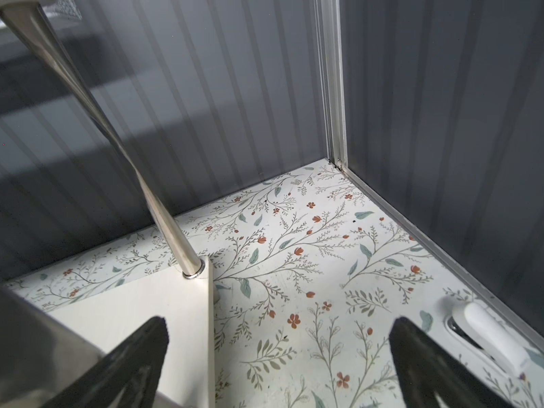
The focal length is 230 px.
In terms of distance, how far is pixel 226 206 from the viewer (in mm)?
519

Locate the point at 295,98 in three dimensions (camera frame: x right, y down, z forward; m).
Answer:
(0.052, -0.220, 0.504)

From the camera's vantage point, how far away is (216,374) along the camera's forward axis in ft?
0.902

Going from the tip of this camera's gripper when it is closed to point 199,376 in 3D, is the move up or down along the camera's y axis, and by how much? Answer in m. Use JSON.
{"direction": "down", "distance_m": 0.100}

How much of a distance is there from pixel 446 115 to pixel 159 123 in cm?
48.0

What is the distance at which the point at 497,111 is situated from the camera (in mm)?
216

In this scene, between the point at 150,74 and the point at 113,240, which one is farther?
the point at 113,240

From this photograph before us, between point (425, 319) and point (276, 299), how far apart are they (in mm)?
182

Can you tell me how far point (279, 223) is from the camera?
0.436m

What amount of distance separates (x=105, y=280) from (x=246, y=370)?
1.087 feet

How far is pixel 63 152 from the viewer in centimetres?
44.6

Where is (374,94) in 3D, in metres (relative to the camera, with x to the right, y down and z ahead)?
(0.178, -0.178, 0.388)

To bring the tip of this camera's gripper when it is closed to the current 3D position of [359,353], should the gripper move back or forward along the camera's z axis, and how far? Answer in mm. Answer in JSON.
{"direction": "forward", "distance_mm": 156}

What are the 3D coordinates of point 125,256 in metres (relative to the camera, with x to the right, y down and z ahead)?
(-0.296, 0.099, 0.477)

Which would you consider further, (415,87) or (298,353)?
(415,87)

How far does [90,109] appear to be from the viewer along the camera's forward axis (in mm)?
187

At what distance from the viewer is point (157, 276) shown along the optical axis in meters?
0.322

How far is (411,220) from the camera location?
1.335 feet

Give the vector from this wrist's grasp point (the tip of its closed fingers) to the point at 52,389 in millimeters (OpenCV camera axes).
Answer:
(-98, 27, 9)

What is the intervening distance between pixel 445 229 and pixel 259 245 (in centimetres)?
29.4

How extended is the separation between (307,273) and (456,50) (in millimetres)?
308

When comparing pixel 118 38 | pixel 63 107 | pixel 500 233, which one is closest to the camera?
pixel 500 233

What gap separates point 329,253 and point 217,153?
1.066 feet

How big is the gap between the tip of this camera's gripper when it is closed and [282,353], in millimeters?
212

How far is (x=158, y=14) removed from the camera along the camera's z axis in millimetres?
378

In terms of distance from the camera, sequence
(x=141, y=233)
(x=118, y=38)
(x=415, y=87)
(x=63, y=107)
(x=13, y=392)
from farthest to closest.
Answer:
(x=141, y=233) → (x=63, y=107) → (x=118, y=38) → (x=415, y=87) → (x=13, y=392)
